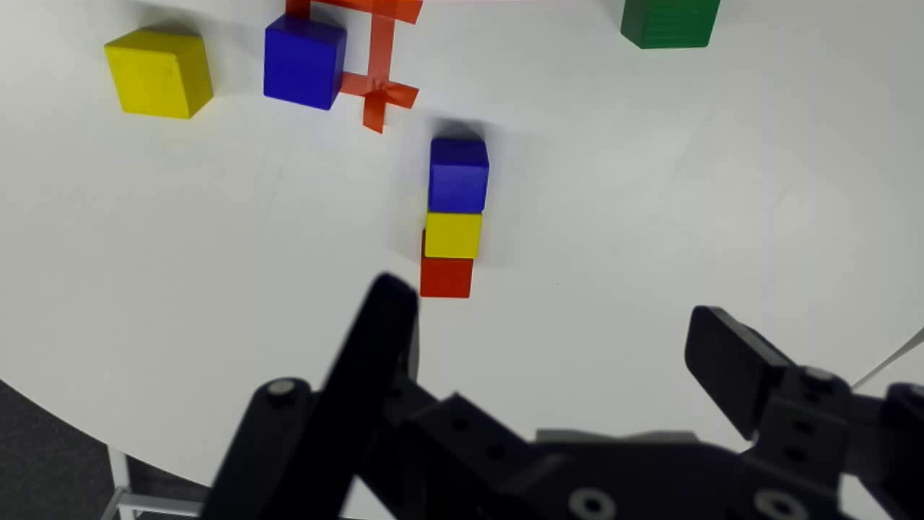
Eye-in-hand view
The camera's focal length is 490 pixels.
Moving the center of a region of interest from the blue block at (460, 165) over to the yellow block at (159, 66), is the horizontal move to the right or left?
left

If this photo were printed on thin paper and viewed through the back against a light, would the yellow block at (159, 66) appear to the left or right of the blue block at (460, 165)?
right

